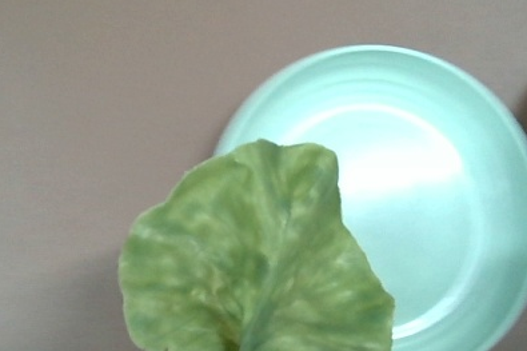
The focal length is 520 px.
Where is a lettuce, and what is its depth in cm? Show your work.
Position in the image: (247, 266)
Opposite edges: (149, 211), (391, 323)
Size in the image = sqrt((391 - 149)^2 + (323 - 211)^2) = 267 px
Real size: about 8.1 cm
Distance from the camera = focal length * real size / size in the image = 520 * 8.1 / 267 = 15.8 cm
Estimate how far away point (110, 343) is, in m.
0.30
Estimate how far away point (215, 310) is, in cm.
15.5
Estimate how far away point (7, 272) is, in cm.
29.7
